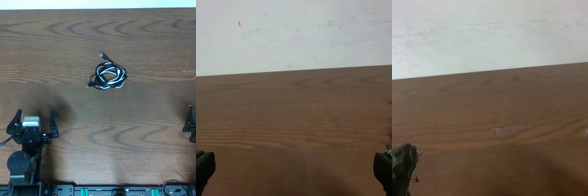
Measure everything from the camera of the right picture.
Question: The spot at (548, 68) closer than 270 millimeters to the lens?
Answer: Nope.

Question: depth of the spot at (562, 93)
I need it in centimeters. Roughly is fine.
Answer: 45 centimeters.

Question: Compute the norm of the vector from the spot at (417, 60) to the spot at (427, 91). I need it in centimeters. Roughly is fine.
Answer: 13 centimeters.

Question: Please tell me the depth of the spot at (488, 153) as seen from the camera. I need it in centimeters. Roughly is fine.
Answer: 31 centimeters.

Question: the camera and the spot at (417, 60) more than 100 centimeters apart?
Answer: Nope.

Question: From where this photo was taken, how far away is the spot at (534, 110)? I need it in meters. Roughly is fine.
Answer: 0.40 meters.

